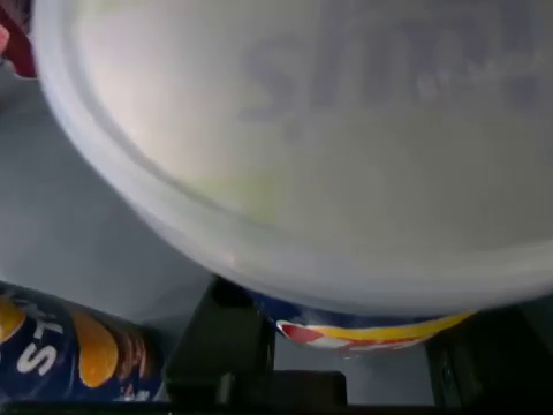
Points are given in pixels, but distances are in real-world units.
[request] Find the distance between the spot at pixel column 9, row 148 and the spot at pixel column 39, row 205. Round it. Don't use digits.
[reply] Nine centimetres
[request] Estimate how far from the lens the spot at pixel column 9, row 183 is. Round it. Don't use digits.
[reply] Thirty-seven centimetres
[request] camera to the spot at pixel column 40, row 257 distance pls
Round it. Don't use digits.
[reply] Thirty-three centimetres
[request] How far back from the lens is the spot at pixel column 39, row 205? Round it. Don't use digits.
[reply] Thirty-six centimetres
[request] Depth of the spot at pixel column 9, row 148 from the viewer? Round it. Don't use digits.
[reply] Forty centimetres
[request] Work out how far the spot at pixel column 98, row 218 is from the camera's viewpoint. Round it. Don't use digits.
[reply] Thirty-four centimetres
